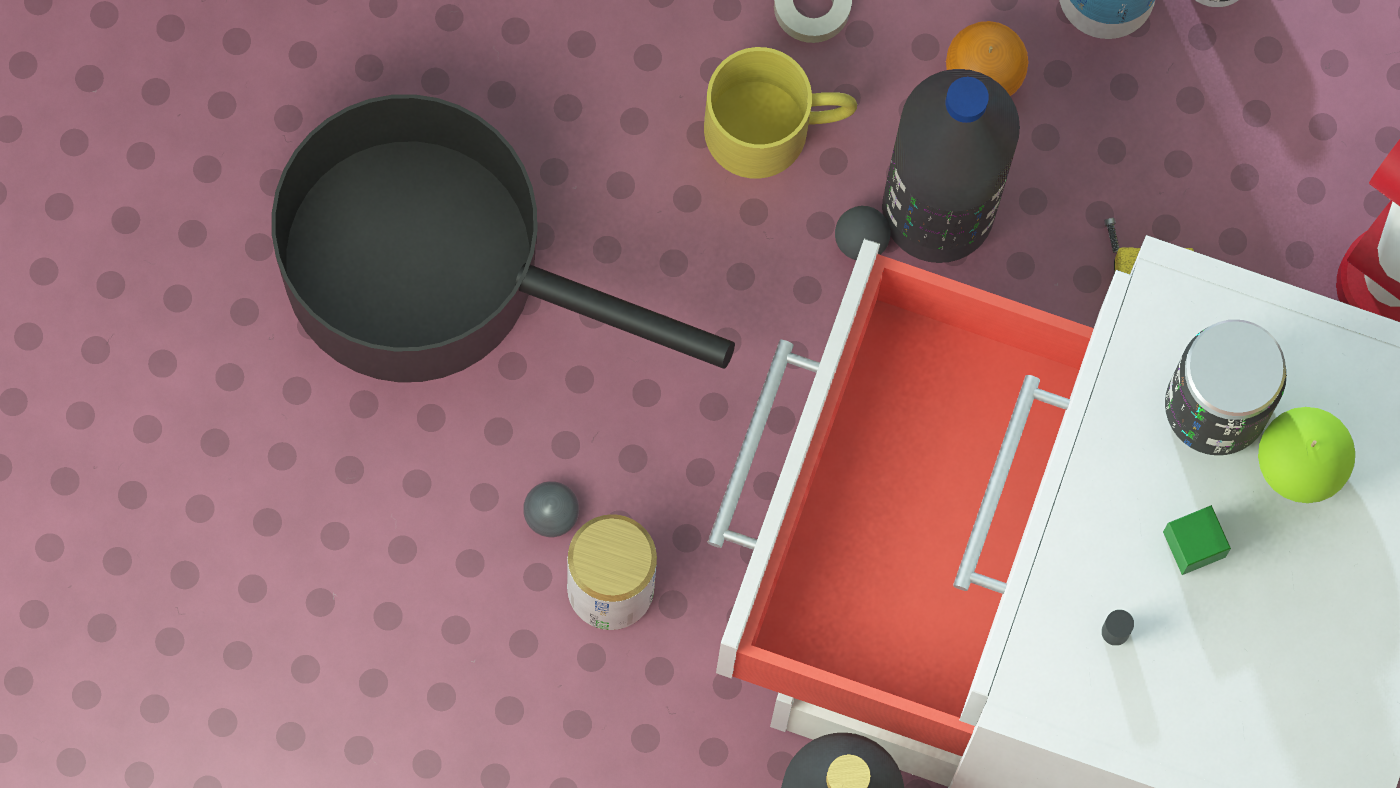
<question>Guess how far the cap at pixel column 1117, row 627 is from the lens. Answer in centimetres.</question>
<answer>377</answer>
<question>Estimate how far from the lens the pot at pixel column 426, row 244 is. Answer in centimetres.</question>
<answer>430</answer>
<question>So how far away from us is the bolt at pixel column 1112, row 233 in this picture, in centimetres?</question>
<answer>431</answer>
